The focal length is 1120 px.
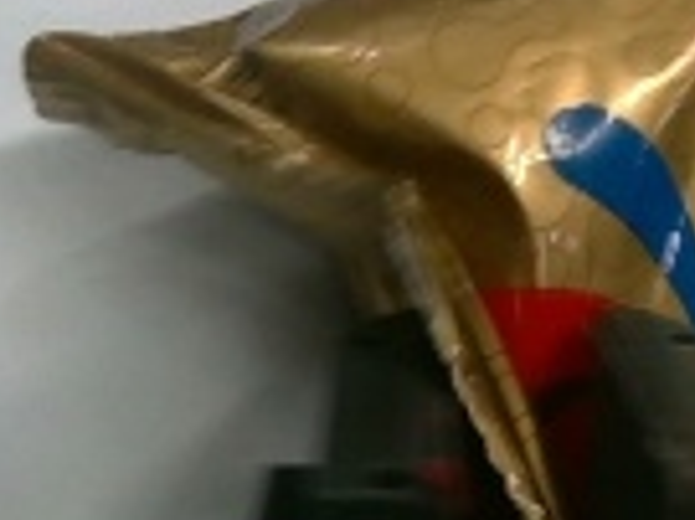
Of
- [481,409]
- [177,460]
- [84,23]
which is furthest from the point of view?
[84,23]

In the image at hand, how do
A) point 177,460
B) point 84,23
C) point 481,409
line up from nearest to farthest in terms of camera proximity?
point 481,409, point 177,460, point 84,23

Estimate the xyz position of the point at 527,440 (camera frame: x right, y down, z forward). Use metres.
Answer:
(0.013, 0.013, 0.081)

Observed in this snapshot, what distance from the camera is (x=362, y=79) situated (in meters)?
0.087

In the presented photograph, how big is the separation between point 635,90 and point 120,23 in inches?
2.73

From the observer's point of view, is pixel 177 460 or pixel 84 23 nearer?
pixel 177 460

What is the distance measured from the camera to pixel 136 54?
0.291 ft

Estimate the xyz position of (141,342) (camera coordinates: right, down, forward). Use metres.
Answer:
(-0.021, 0.009, 0.115)

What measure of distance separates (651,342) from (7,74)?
0.268 ft

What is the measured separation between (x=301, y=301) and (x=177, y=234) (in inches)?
0.60

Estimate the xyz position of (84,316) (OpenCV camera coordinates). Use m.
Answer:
(-0.027, 0.006, 0.116)

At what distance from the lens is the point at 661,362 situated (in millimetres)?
82

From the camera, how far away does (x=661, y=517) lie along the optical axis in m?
0.071

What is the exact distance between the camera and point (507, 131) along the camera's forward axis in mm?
87

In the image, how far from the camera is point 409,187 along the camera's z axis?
8.5 cm

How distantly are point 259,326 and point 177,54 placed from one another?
0.036 metres

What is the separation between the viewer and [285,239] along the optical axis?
123 millimetres

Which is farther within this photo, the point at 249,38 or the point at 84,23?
the point at 84,23

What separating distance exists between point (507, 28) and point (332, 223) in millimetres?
21

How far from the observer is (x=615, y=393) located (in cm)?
8.0

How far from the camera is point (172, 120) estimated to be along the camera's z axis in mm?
88
